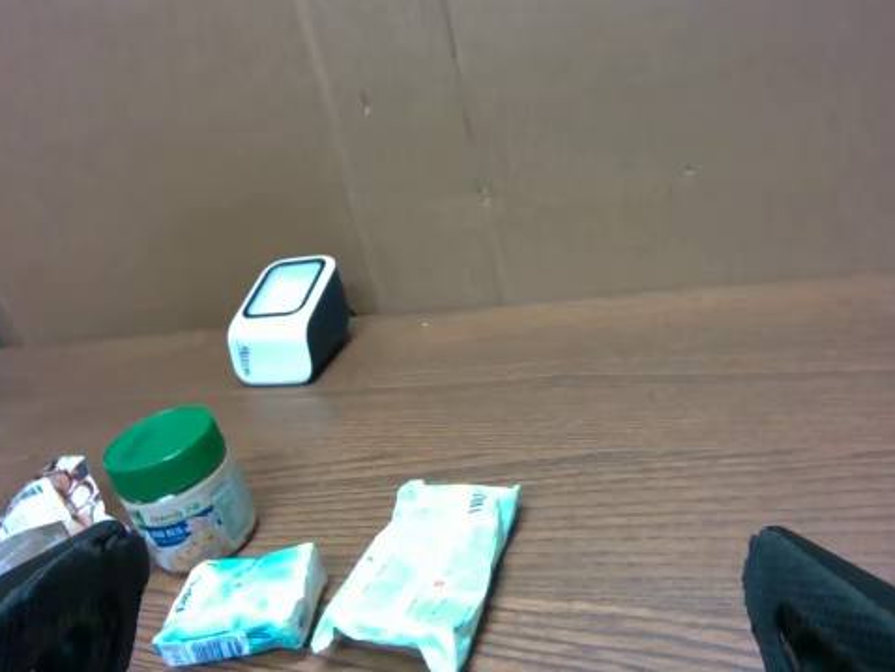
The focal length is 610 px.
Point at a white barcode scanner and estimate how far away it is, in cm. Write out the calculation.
Pixel: (289, 326)
Opposite edges: (233, 320), (347, 320)
Apparent size = 347 - 233 = 114 px
Real size ≈ 11.2 cm
Distance from the camera = focal length × real size / apparent size = 610 × 11.2 / 114 = 59.9 cm
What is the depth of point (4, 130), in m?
0.74
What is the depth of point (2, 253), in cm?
84.4
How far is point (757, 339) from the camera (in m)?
0.48
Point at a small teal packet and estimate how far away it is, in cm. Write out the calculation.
Pixel: (244, 607)
Opposite edges: (167, 619), (318, 593)
Apparent size = √((318 - 167)² + (619 - 593)²) = 153 px
Real size ≈ 7.6 cm
Distance from the camera = focal length × real size / apparent size = 610 × 7.6 / 153 = 30.3 cm
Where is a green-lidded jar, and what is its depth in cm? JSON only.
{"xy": [169, 463], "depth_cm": 34.3}
